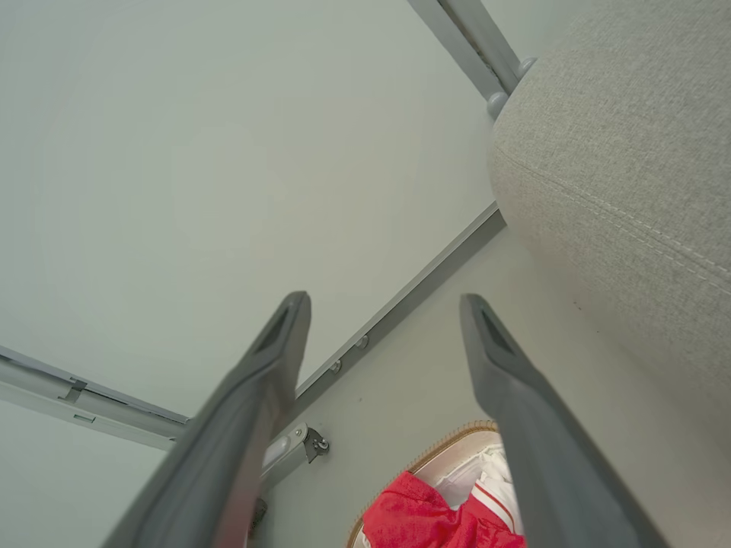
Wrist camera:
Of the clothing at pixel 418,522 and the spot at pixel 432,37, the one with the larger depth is the spot at pixel 432,37.
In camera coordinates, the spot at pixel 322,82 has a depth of 61.2 cm.
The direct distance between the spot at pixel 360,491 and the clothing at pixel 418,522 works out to 33.3 cm.
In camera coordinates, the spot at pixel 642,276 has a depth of 22.0 cm.
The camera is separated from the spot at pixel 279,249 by 74.7 cm.
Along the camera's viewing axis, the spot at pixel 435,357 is 76.3 cm out.
